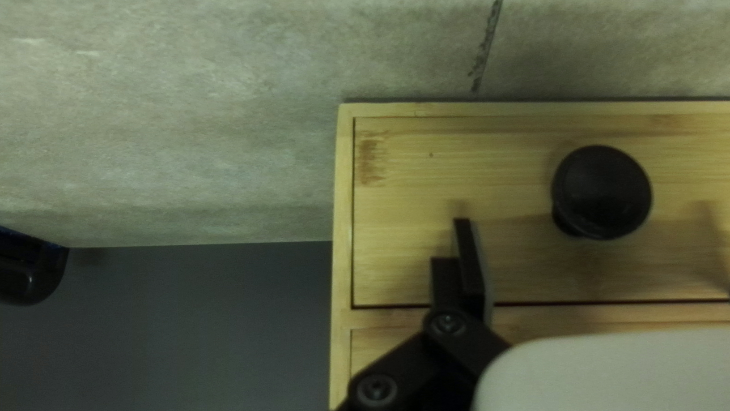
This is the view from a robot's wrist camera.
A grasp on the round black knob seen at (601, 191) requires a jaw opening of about 3.1 cm.
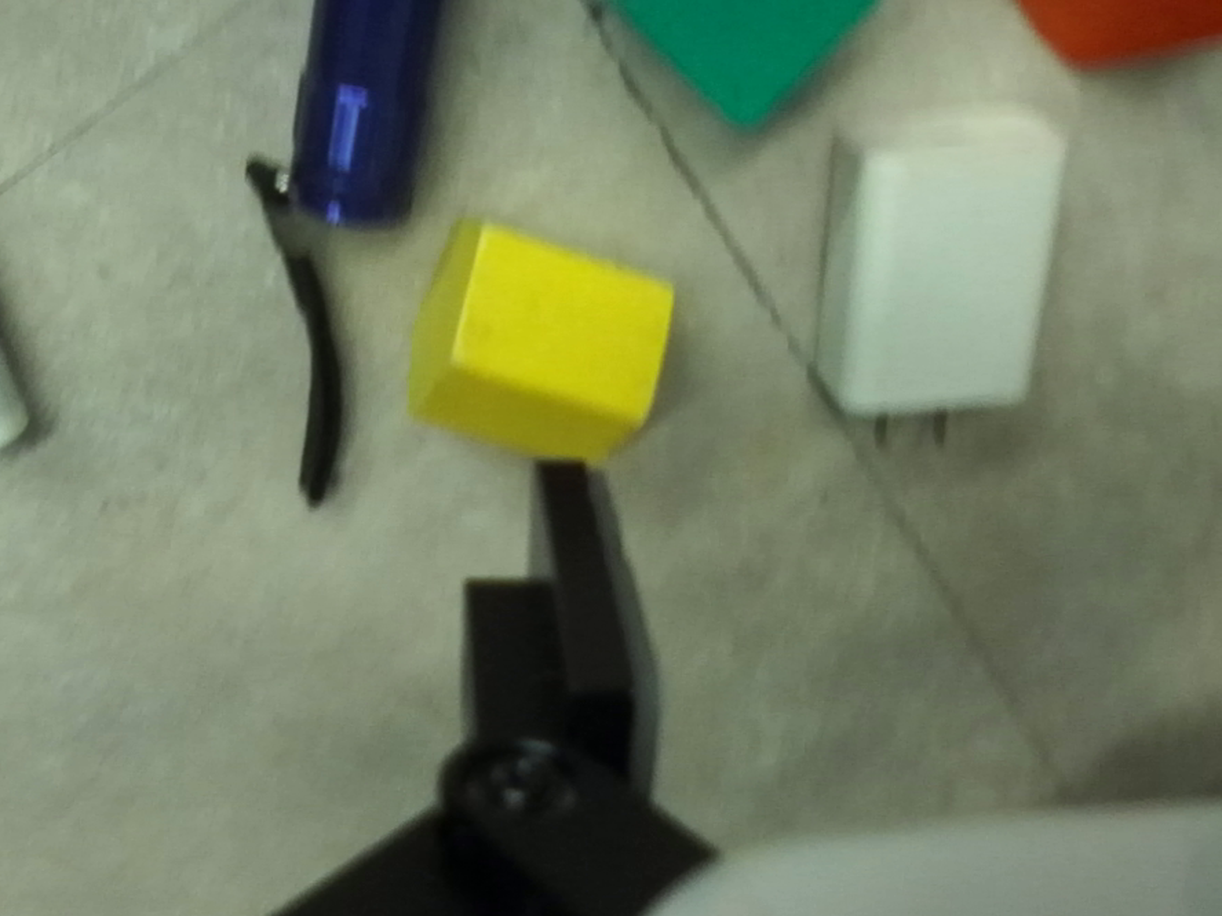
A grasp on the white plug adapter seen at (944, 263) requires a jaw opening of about 4.3 cm.
